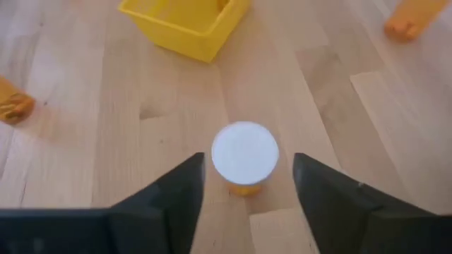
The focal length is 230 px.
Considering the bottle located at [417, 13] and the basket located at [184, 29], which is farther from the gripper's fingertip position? The bottle
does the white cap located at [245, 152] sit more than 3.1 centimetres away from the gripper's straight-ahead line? No
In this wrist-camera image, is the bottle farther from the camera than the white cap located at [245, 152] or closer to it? Farther
